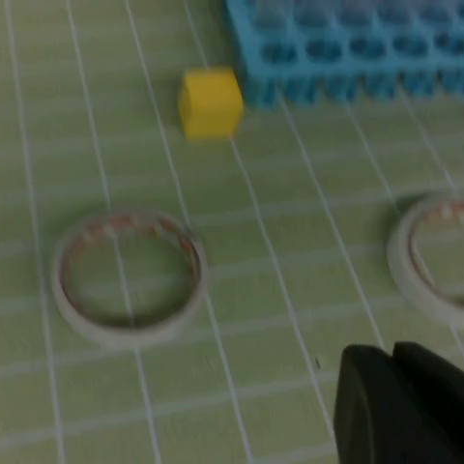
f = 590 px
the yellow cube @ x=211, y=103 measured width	48mm
